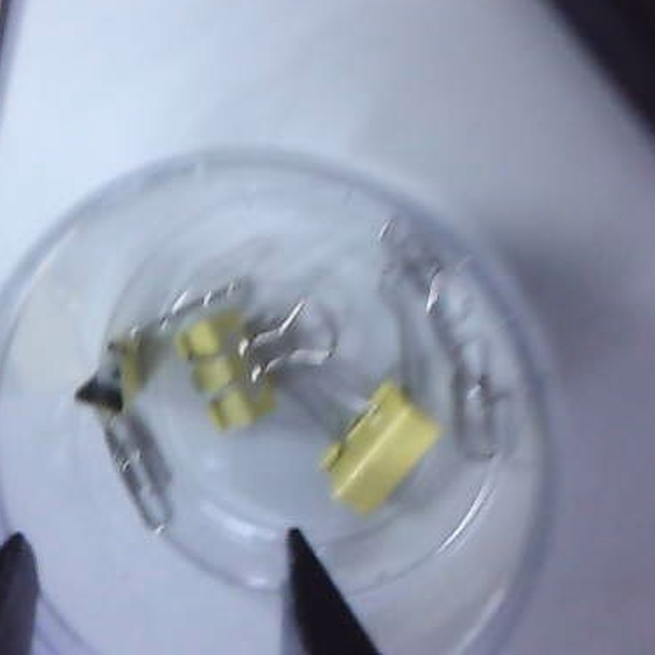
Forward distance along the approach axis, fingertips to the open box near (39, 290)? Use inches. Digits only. 4.1
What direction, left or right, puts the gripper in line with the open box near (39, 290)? left
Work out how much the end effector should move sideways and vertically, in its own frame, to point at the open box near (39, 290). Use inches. 1.8 left, 1.6 down
